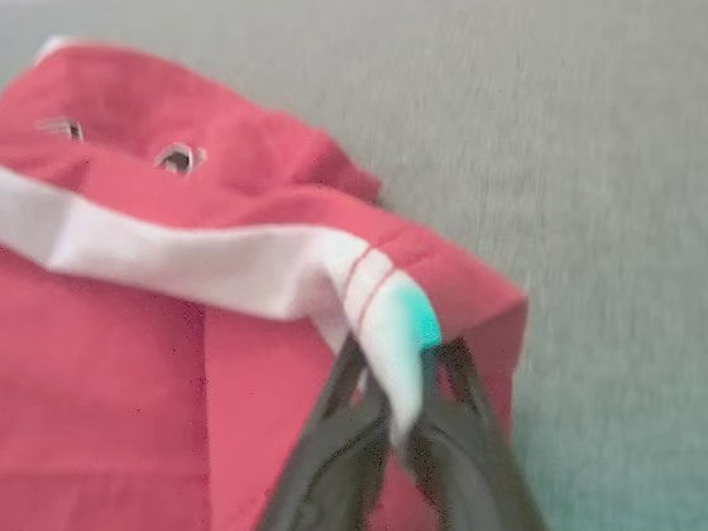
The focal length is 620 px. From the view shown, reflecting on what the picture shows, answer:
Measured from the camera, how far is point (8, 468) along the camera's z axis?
113mm

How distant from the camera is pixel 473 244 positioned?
167mm

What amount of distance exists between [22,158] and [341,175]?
2.98 inches

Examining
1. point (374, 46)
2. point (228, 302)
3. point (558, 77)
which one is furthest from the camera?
point (374, 46)

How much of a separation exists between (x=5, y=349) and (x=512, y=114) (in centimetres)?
15.5

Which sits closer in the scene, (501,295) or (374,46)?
(501,295)

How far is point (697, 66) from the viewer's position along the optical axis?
19.7 cm

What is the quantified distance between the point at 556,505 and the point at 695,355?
0.151 feet

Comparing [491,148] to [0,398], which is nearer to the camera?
[0,398]

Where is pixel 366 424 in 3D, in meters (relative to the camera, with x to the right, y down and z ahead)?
(0.002, 0.020, 0.078)

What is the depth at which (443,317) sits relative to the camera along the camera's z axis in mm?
94

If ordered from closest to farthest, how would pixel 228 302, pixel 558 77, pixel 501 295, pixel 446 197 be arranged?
pixel 501 295 < pixel 228 302 < pixel 446 197 < pixel 558 77

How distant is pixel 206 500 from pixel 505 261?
9.2cm

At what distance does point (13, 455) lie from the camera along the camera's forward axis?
115 millimetres

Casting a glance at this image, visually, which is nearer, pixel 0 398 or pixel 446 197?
pixel 0 398

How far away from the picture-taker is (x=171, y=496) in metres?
0.11

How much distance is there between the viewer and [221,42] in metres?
0.29

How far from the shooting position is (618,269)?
0.15 m

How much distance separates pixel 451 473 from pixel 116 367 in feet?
0.27

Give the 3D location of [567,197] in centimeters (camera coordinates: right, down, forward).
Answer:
(5.9, -1.9, 17.0)

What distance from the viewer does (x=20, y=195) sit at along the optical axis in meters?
0.14

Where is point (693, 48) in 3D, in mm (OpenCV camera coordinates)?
(116, -74, 205)

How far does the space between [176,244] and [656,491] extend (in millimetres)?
106
